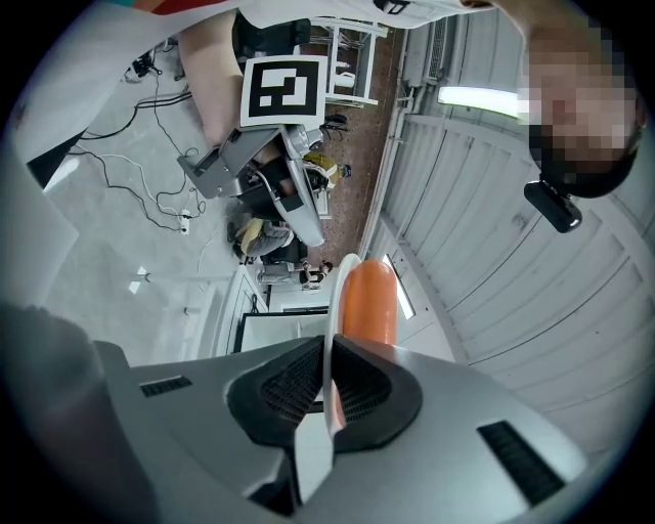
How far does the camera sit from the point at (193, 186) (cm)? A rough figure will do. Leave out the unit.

120

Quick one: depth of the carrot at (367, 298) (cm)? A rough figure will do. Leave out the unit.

13

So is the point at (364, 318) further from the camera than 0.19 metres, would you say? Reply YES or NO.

NO.

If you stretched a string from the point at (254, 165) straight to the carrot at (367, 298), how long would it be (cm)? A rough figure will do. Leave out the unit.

17

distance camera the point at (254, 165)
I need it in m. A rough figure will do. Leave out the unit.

0.14

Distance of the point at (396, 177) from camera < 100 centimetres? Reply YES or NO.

NO.

